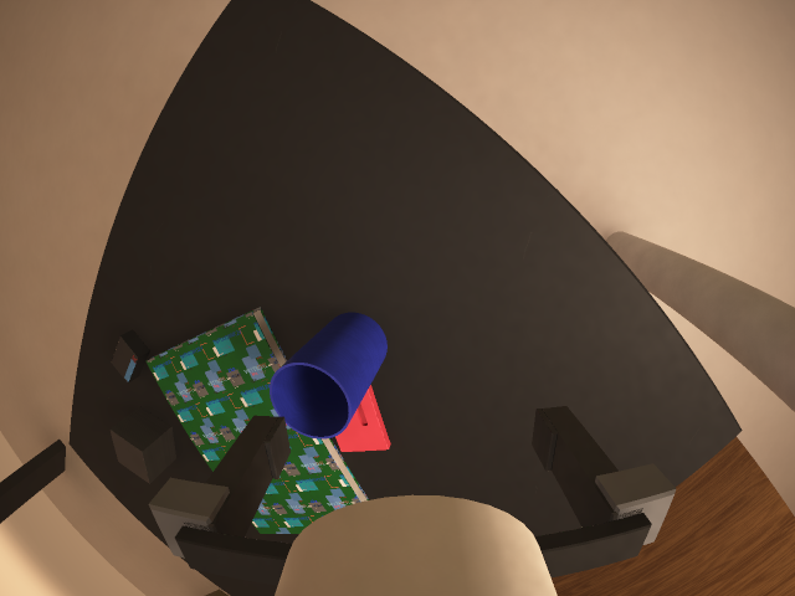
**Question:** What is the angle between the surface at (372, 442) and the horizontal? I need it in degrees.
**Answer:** About 0 degrees

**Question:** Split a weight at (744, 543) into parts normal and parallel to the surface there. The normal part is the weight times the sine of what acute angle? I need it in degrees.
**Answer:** About 0 degrees

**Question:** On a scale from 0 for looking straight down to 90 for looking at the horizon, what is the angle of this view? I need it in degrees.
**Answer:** About 21 degrees

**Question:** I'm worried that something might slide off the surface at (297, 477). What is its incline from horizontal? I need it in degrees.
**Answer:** About 0 degrees

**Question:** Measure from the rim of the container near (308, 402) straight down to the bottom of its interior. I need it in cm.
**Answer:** About 8cm

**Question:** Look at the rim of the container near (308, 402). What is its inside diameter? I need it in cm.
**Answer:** About 5cm

